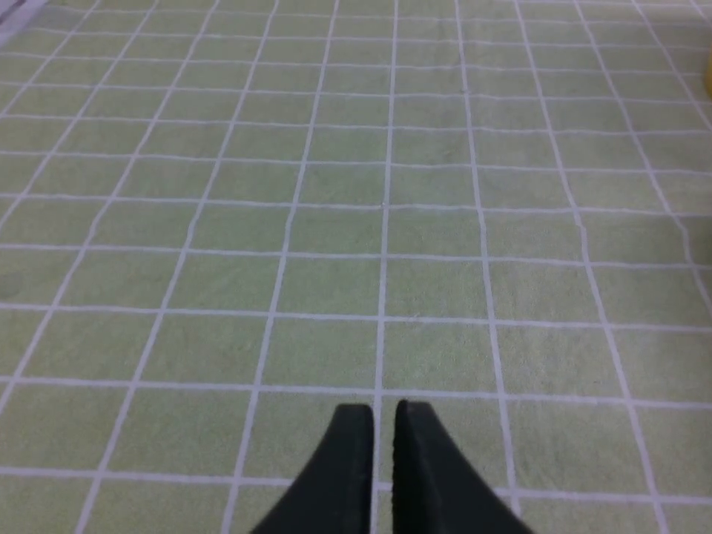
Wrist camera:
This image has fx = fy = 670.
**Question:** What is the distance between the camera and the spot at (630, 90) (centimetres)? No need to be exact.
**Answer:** Estimated at 45 centimetres.

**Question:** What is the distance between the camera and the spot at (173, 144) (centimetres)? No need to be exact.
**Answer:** Estimated at 39 centimetres.

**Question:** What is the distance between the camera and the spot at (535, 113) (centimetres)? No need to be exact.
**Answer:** Estimated at 42 centimetres.

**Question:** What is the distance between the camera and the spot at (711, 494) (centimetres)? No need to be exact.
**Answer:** Estimated at 23 centimetres.

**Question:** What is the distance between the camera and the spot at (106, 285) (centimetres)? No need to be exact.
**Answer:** Estimated at 31 centimetres.

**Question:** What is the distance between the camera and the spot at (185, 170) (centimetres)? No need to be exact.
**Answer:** Estimated at 38 centimetres.

